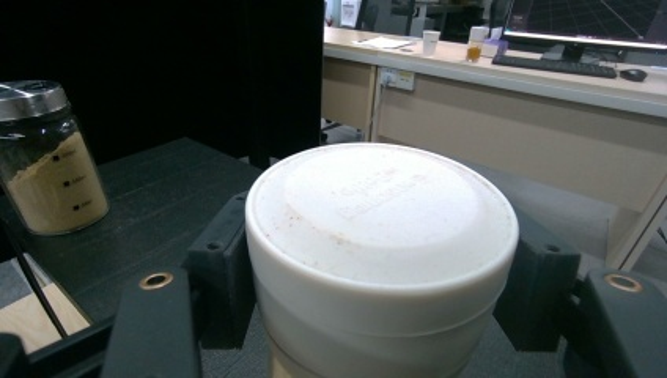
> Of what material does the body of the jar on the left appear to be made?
The body of the jar appears to be made of clear glass or a similar transparent material.
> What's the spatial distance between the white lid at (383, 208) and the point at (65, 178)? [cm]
30.0
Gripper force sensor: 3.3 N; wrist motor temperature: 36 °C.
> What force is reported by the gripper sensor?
The gripper force sensor reports 3.3 N.
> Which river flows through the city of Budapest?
The Danube
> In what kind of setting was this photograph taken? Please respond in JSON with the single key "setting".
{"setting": "indoor office or workspace"}
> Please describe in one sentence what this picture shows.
A dark gripper holds a white, round, lidded container in an office-like room, with a jar of tan powder to the left and a desk bearing computer equipment in the background.
